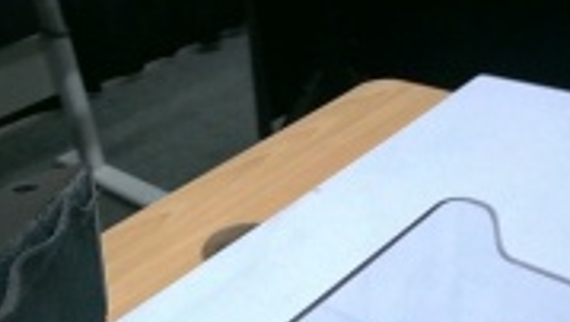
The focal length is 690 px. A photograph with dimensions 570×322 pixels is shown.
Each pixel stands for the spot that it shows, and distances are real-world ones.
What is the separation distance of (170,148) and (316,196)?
162.2 cm

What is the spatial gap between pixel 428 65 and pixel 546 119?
72.7cm

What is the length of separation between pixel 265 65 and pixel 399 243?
4.268 feet

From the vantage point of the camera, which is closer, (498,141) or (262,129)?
(498,141)

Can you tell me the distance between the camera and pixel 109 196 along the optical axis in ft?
5.839

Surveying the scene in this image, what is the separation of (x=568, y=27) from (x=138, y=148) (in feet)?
4.443

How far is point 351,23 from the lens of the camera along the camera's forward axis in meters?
1.312

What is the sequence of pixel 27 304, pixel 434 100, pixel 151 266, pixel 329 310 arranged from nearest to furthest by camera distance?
pixel 27 304 < pixel 329 310 < pixel 151 266 < pixel 434 100

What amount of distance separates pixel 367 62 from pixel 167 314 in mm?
1041

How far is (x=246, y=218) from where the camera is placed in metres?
0.430

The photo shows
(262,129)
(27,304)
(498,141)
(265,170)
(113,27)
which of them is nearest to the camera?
(27,304)

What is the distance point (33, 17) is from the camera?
171.4cm

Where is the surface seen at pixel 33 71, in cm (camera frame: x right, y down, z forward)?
(-61.6, -21.5, 174.6)

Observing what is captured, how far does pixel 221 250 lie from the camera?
40.0cm

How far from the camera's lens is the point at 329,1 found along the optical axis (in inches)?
50.13

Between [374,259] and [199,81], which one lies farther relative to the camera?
[199,81]

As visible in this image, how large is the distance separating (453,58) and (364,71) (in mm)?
240

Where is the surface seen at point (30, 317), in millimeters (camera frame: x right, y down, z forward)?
(-32, 20, 86)

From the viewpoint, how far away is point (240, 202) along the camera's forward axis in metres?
0.449

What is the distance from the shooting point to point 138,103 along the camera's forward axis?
2.317m

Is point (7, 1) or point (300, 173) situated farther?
point (7, 1)

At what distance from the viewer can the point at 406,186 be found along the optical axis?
0.409 metres

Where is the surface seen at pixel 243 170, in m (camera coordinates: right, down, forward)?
(-0.028, 0.008, 0.486)
